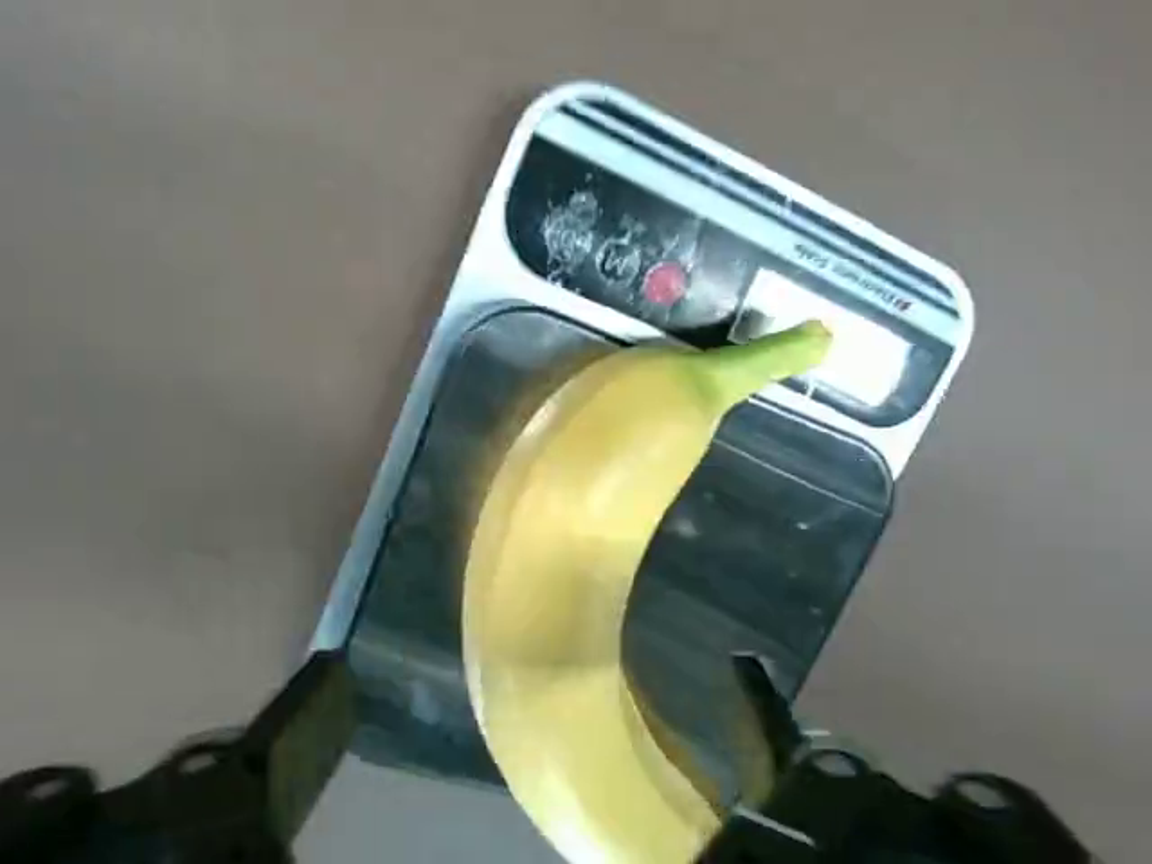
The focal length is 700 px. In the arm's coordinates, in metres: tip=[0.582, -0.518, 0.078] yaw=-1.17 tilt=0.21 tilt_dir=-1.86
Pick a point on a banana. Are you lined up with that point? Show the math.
Banana: at (578, 596)
Spot straight below the gripper: (536, 638)
Gap right in the image ≈ 0.011 m
Gap up in the image ≈ 0.010 m
Image right, in the arm's axes = (cos(yaw), sin(yaw)) = (cos(-1.17), sin(-1.17)) = (0.390, -0.921)
Image up, in the arm's axes = (-sin(yaw), cos(yaw)) = (0.921, 0.390)
Move = gap right · image right + gap up · image up = 0.011 · (0.390, -0.921) + 0.010 · (0.921, 0.390) = (0.014, -0.006) m
New position = tip + move = (0.582, -0.518) + (0.014, -0.006) = (0.596, -0.524) m
Distance to move = √(0.014² + (-0.006)²) = 0.015 m
Lined up (within 0.02 m)? 0.015 < 0.02, so yes
